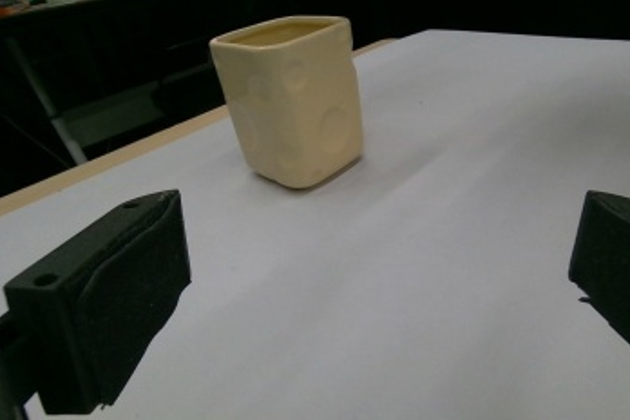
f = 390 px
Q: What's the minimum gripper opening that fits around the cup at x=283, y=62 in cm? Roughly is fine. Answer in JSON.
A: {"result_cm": 10}
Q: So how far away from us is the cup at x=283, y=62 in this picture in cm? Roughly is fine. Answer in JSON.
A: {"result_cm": 25}
